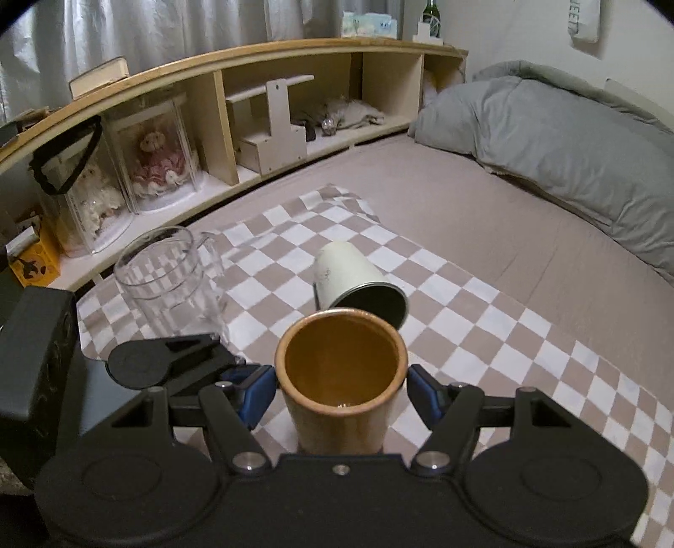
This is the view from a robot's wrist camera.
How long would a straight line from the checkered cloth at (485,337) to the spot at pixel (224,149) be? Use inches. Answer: 21.9 inches
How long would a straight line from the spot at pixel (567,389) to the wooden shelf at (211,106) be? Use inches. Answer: 27.9 inches
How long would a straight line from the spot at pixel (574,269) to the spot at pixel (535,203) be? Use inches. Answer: 9.8 inches
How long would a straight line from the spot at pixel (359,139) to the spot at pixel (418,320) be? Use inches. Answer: 25.7 inches
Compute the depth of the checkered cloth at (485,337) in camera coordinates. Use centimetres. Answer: 31.9 centimetres
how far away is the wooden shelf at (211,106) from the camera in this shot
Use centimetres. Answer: 48.1 centimetres
